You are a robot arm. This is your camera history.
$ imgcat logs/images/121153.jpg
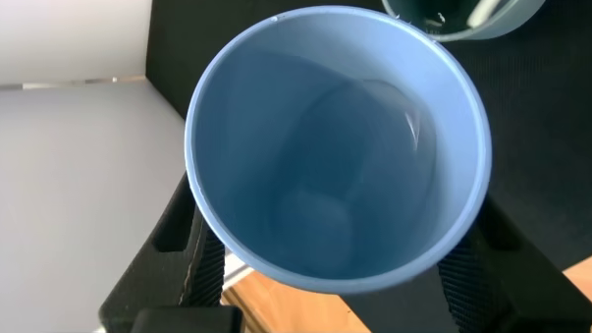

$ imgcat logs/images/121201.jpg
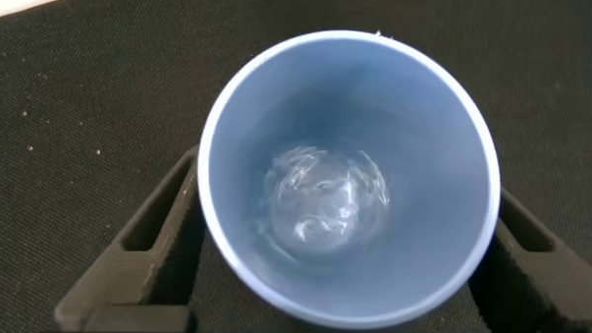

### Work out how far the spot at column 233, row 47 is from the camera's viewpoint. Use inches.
It's about 7.7 in away.

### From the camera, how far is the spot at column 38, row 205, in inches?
It's 6.5 in away.

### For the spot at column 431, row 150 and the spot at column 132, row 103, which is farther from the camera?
The spot at column 132, row 103, by depth.

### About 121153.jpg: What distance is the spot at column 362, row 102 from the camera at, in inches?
About 4.5 in.

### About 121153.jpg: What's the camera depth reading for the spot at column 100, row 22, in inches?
Estimated at 19.0 in.

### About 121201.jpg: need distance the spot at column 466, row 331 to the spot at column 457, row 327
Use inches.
Estimated: 0.2 in.

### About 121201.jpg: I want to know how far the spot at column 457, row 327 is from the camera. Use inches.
I'd say 6.2 in.

